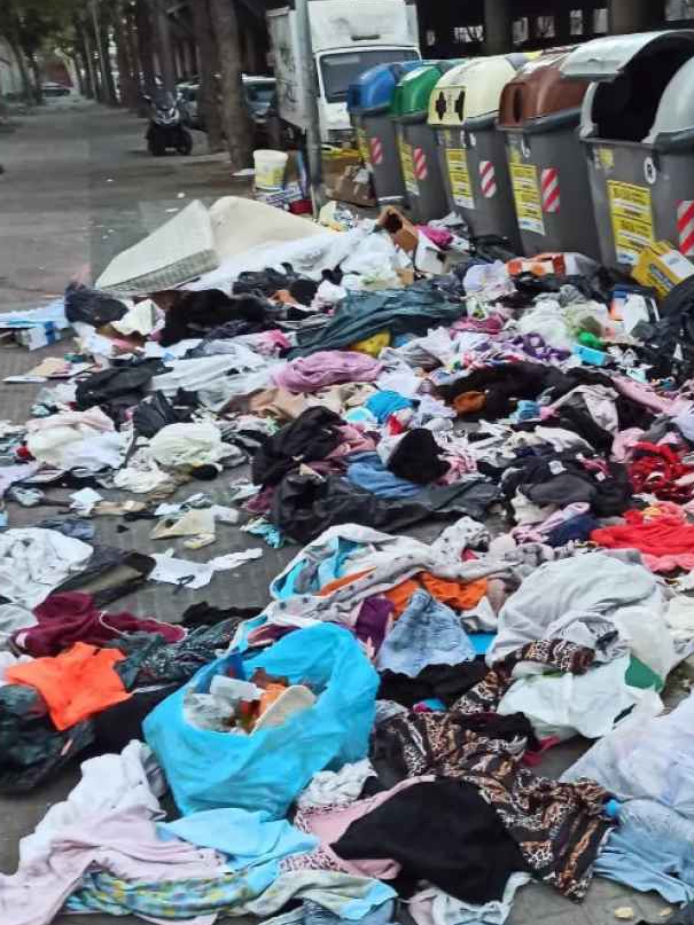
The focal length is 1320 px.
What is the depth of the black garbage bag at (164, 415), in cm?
760.2
